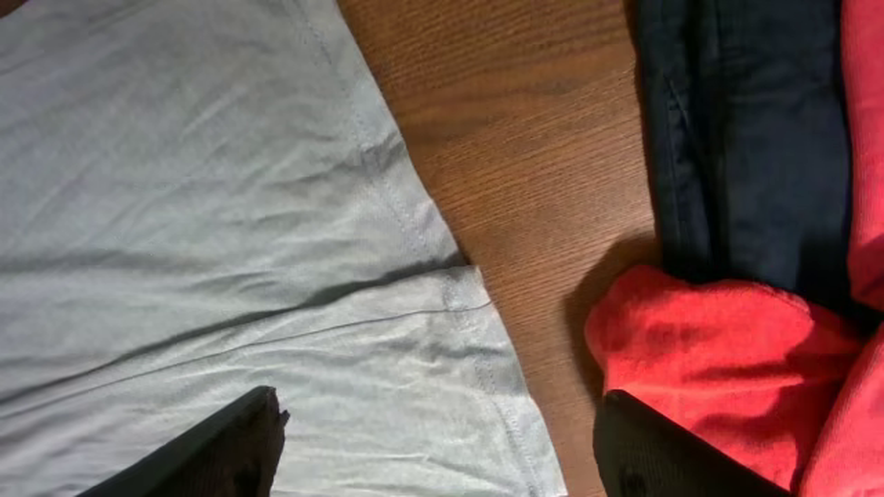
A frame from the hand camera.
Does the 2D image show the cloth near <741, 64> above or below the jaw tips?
above

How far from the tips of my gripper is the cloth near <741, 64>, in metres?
0.165

